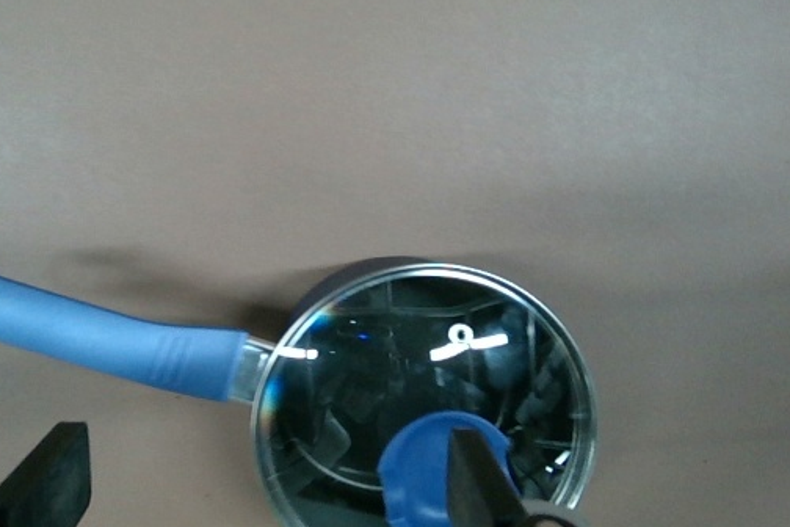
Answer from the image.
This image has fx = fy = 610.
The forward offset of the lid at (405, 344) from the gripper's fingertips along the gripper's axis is 16.5cm.
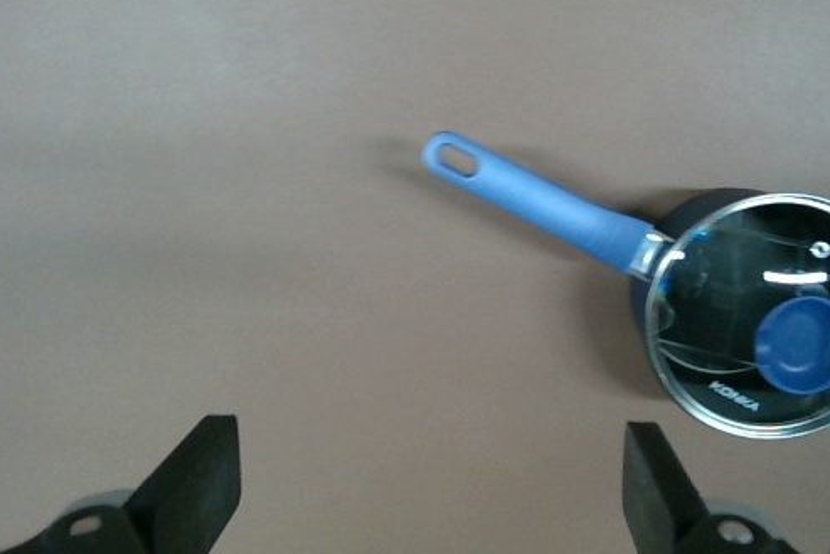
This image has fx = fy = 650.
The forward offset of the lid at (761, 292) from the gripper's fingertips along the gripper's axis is 31.0cm.
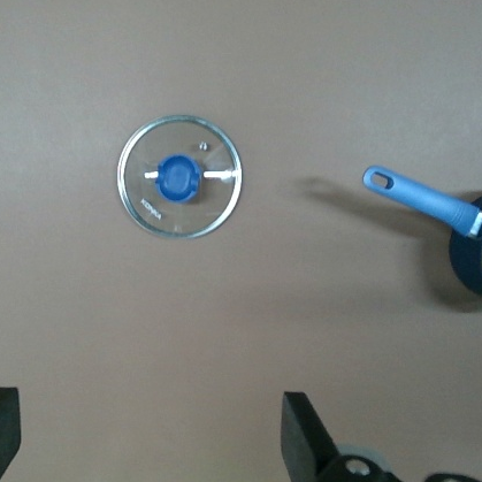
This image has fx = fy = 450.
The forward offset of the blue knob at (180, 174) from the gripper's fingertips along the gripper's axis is 41.8cm.
